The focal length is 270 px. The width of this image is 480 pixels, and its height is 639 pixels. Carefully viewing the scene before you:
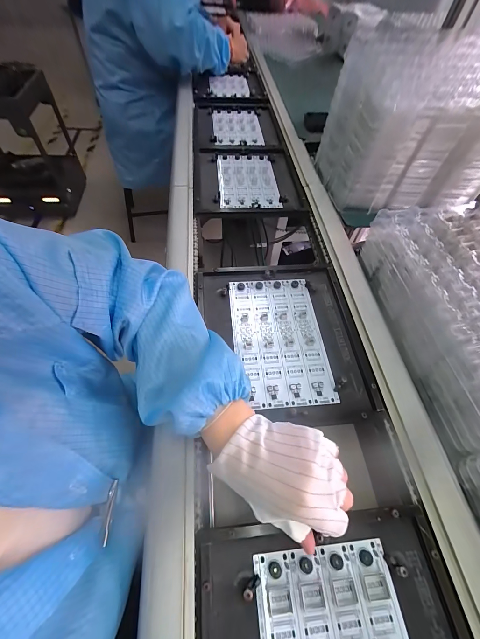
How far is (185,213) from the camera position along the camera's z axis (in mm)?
693

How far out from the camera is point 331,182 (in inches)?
23.27

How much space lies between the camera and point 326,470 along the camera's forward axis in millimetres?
238

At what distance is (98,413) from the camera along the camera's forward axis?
27.5 cm

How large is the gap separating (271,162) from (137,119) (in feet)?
2.428

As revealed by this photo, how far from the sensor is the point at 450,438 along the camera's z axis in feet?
1.063

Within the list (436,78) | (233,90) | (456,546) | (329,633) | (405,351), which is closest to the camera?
(329,633)

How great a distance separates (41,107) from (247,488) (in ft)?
6.502

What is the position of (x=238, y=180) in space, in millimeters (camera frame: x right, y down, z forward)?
(-4, -315, 620)

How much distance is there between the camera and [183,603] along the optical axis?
0.835ft

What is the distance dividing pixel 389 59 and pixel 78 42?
1.999 meters

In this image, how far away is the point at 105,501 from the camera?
275 mm

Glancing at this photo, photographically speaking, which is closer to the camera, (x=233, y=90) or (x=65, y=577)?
(x=65, y=577)

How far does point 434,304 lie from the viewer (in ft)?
1.161

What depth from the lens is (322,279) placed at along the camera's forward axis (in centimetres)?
46.8

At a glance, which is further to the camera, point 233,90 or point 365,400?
point 233,90

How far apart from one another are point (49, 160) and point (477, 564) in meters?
1.984

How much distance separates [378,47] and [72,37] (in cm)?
201.9

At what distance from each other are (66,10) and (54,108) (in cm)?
67.0

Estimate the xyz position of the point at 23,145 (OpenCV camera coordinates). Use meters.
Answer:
(-1.083, -0.871, 1.366)

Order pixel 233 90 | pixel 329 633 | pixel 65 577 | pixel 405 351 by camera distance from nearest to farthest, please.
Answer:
pixel 65 577 → pixel 329 633 → pixel 405 351 → pixel 233 90

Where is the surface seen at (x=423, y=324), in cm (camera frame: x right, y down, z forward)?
(24.6, 0.7, 36.6)

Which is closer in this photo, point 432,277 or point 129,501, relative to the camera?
point 129,501
